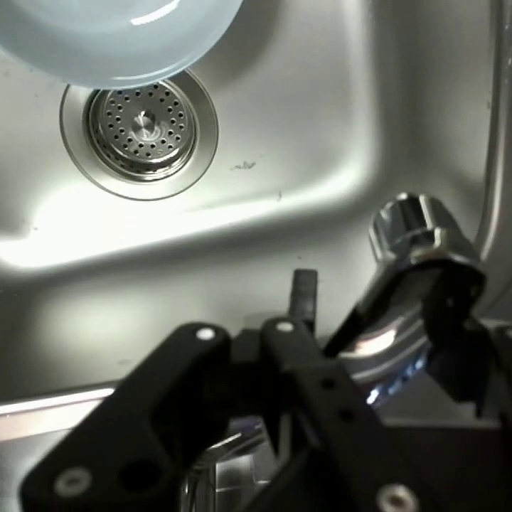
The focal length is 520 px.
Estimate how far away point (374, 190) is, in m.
0.45
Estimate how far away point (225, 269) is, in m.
0.46
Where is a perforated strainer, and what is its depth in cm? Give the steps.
Pixel: (141, 118)
Edge pixels: (93, 141), (195, 125)
Apparent span = √((195 − 93)² + (141 − 125)²) = 103 px
Physical span ≈ 8.4 cm
Depth = focal length × physical span / apparent span = 520 × 8.4 / 103 = 42.4 cm
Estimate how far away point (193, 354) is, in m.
0.11
